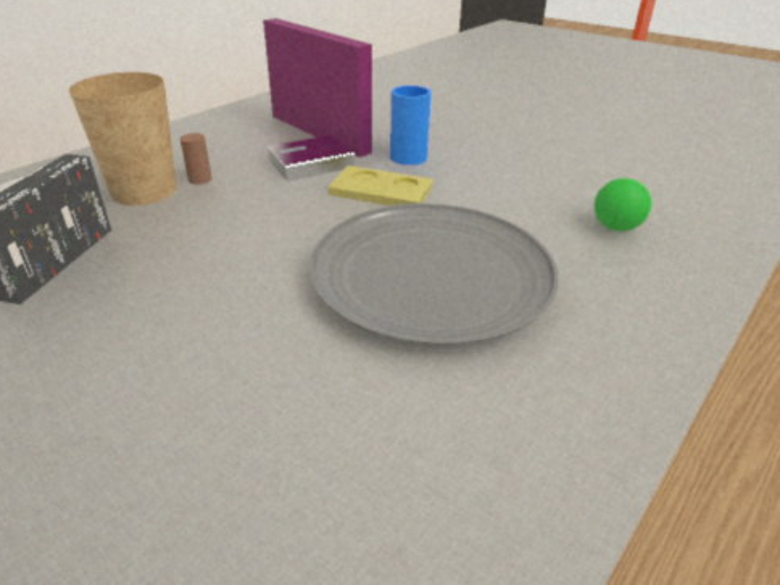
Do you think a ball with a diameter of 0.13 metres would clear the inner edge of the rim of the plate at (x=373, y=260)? yes
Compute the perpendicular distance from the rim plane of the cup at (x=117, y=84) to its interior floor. ~0.12 metres
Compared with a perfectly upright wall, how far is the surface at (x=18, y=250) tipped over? ~0°
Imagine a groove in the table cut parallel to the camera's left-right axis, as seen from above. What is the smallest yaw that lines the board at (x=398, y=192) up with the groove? ~19°
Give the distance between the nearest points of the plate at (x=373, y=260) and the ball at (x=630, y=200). ~0.08 metres
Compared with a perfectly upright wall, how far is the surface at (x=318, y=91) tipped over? ~0°
